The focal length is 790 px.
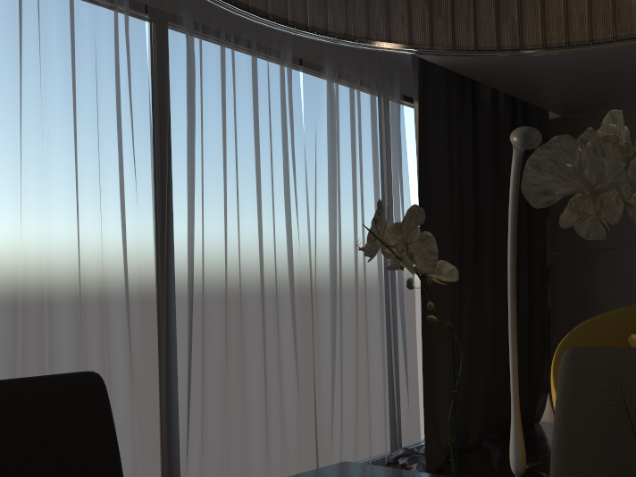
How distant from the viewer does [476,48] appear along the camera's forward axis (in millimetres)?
1057

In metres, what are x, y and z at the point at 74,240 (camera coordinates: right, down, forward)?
(-0.99, 0.01, 3.33)

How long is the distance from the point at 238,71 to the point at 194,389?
168 cm

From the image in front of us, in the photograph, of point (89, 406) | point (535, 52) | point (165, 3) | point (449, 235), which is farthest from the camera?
point (449, 235)

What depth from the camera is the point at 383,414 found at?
4943mm

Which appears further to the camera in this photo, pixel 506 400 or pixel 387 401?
pixel 506 400

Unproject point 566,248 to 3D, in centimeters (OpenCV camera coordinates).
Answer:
(201, 8, 620)

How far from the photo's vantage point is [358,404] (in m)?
4.82

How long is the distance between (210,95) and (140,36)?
0.48 metres

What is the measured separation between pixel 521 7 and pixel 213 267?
10.4ft

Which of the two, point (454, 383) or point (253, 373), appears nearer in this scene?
point (454, 383)

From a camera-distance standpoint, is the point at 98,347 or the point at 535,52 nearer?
the point at 535,52

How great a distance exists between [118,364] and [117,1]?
1601 millimetres

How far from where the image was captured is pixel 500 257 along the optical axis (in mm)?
5686

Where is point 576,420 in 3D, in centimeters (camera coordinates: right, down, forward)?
(54, 38, 160)

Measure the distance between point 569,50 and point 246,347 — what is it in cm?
328

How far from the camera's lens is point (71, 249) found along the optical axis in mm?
3327

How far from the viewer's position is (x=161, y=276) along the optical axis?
3.70 metres

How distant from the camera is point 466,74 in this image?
5052 millimetres

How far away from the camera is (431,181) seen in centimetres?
500

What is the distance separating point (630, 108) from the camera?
5.77 m

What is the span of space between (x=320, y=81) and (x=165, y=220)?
1512 mm

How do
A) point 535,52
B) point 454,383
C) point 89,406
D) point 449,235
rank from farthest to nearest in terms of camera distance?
1. point 449,235
2. point 89,406
3. point 535,52
4. point 454,383
